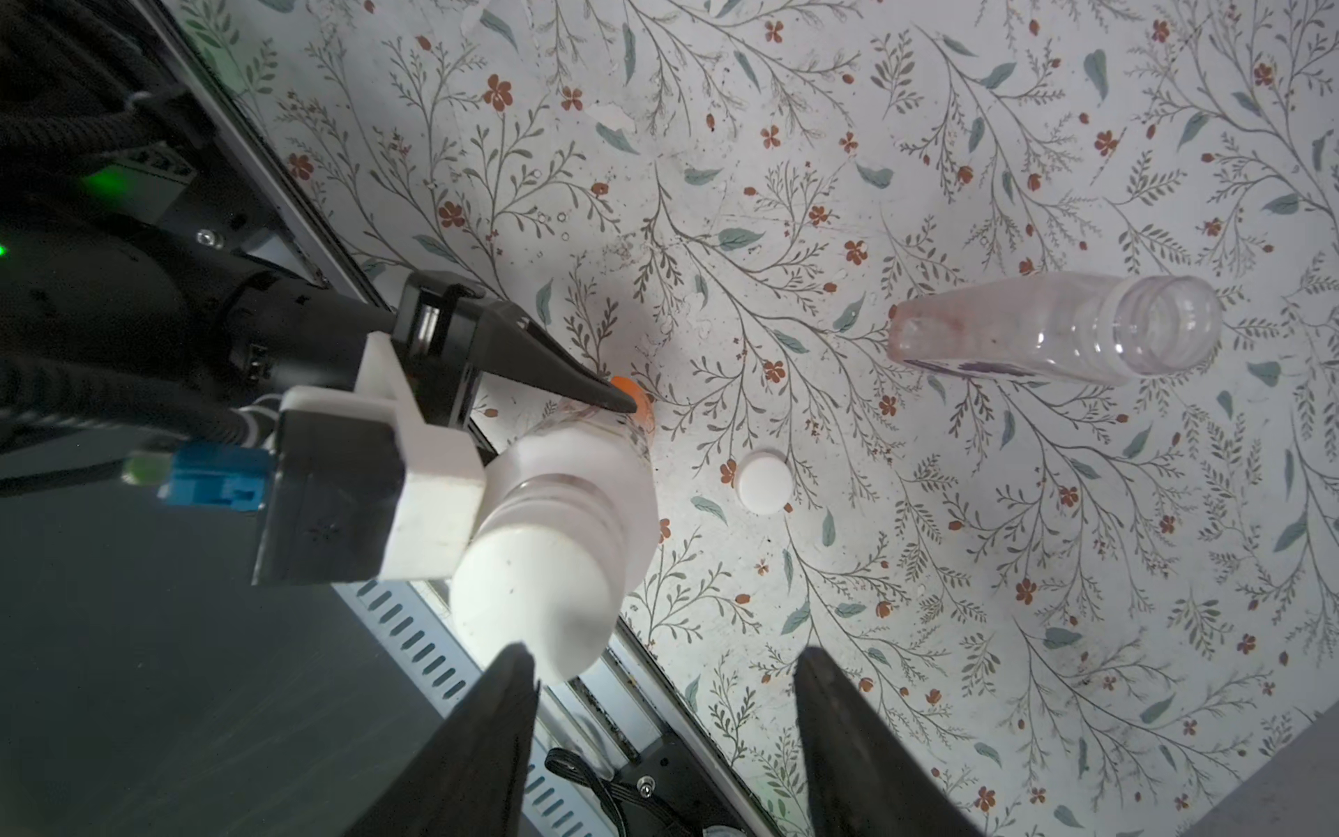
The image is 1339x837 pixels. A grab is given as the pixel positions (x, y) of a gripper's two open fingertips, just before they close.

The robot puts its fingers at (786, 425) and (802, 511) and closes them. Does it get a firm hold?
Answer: No

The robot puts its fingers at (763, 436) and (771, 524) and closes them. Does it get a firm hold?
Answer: Yes

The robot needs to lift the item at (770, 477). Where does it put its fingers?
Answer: [[734, 517], [787, 445]]

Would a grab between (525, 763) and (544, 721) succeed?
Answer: No

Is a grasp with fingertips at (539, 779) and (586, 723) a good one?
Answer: Yes

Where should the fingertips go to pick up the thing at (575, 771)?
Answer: [[552, 778], [585, 732]]

